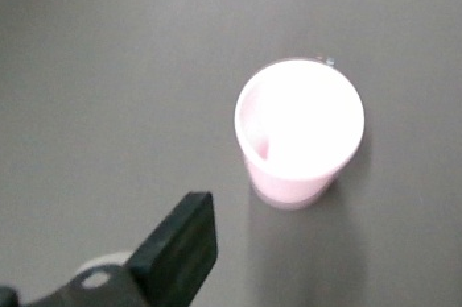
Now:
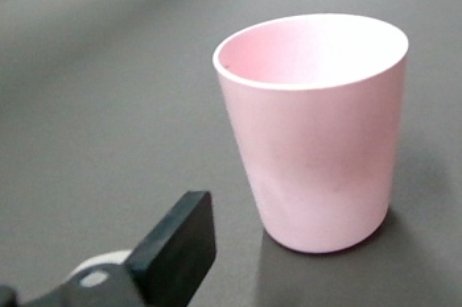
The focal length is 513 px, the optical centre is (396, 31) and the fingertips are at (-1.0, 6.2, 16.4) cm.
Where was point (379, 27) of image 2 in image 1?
[343, 86]
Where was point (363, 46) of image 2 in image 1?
[331, 114]
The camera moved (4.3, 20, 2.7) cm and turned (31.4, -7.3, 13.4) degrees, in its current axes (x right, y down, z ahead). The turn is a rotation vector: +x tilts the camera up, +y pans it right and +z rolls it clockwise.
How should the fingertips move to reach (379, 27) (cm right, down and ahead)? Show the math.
Match in image 1: (343, 86)
Lens distortion: small
Corrected for the turn = (343, 86) rotated by (-31.4, 7.3, -13.4) degrees = (462, 428)
Parallax in y = 428 − 27 = 401 px
Pixels from centre = 428 − 31 = 397 px
Depth = (focal length × move down − pixels from centre × move ahead) / parallax = (513 × 20 − 397 × 2.7) / 401 = (10260 − 1071.9) / 401 = 9188.1 / 401 = 22.9 cm
Right of the camera = (x − centre x) × depth / focal length = (379 − 396) × 22.9 / 513 = -0.8 cm
Down from the camera = (y − centre y) × depth / focal length = (27 − 31) × 22.9 / 513 = -0.2 cm
Offset = (right, down, depth) − fingertips = (-0.8, -0.2, 22.9) − (-1.0, 6.2, 16.4) = (0.2, -6.4, 6.5) cm
Between the fingers? no
